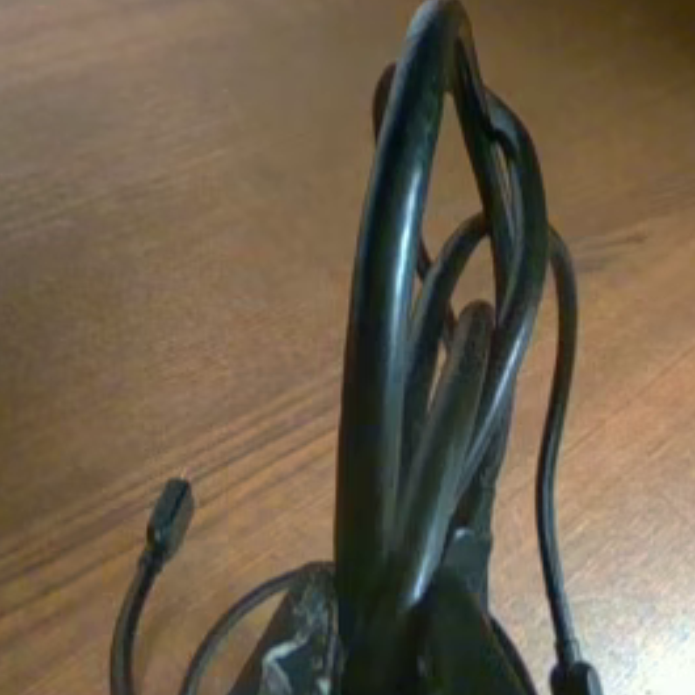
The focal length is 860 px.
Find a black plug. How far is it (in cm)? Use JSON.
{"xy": [171, 515], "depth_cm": 35.5}
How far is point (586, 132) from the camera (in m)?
0.62
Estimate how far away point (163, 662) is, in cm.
32.1
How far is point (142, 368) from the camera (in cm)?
39.5
